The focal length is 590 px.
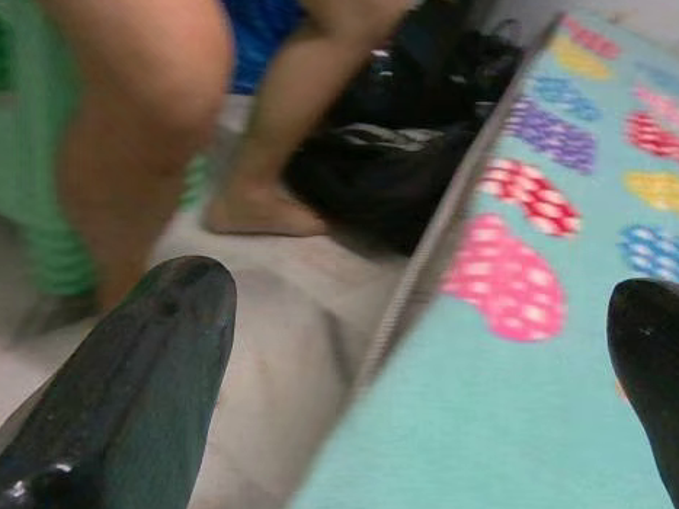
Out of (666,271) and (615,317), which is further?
(666,271)

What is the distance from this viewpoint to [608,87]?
36.61 inches

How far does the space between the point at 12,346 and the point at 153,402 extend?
883mm

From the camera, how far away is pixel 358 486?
0.996ft

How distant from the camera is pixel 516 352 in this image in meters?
0.41

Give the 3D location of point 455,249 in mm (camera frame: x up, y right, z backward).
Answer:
(4, 98, -489)

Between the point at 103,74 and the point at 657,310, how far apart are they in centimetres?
47.5

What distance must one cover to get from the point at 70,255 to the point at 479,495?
2.203 feet

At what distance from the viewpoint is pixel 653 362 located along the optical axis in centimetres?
8.4

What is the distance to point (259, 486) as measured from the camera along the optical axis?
0.75m

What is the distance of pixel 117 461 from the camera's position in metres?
0.06

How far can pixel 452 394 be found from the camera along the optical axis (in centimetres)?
36.5

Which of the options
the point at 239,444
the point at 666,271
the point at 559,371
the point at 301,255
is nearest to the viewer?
the point at 559,371

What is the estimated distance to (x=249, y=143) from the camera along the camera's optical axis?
3.009 feet

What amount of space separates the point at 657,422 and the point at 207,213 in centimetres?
96.3

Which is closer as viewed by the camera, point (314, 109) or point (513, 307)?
point (513, 307)

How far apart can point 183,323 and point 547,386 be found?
366mm

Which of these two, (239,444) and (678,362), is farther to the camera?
(239,444)

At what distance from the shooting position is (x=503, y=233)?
519 mm

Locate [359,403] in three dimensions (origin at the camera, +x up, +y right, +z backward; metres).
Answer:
(-0.089, 0.013, -0.352)

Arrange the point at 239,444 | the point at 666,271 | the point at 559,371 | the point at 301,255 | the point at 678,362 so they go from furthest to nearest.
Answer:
the point at 301,255 > the point at 239,444 > the point at 666,271 > the point at 559,371 > the point at 678,362

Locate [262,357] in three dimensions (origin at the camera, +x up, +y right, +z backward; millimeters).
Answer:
(-150, -111, -874)

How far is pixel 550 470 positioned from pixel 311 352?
0.58 m
